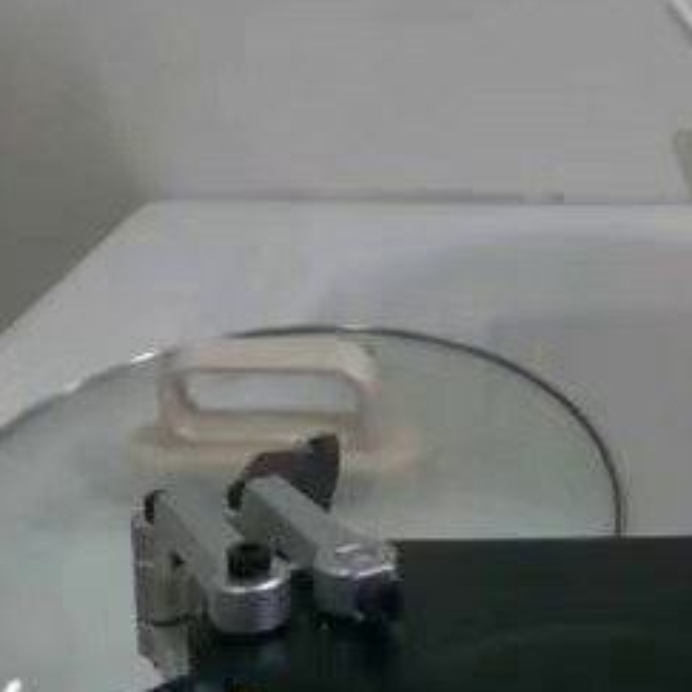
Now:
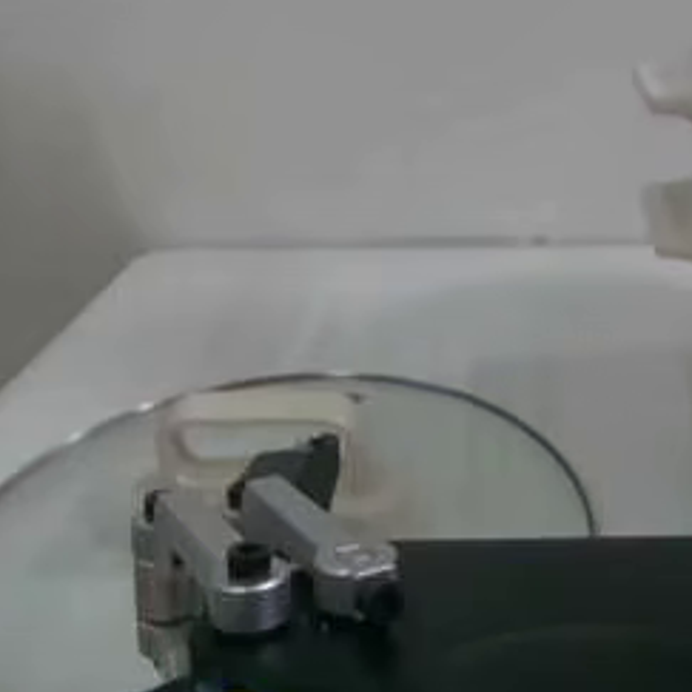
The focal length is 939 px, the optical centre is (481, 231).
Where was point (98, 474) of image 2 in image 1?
[95, 422]
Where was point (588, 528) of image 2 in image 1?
[612, 493]
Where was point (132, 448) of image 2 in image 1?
[131, 395]
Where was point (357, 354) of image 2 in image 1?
[370, 307]
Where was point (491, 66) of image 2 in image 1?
[510, 13]
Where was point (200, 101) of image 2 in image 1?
[207, 45]
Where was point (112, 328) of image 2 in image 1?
[114, 277]
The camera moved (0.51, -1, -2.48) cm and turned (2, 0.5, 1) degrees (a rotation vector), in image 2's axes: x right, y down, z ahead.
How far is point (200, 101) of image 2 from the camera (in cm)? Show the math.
In image 1: (207, 45)
Lens distortion: small
Without the rotation = (207, 45) rotated by (-2, -0.5, -1) degrees = (197, 83)
Shift in y = 83 - 101 = -18 px
Pixels from centre = 83 - 231 = -148 px
Depth = (focal length * move down - pixels from centre * move ahead) / shift = (939 * (-1) - (-148) * (-2.48)) / (-18) = (-939 - 367.04) / (-18) = -1306.04 / (-18) = 72.6 cm
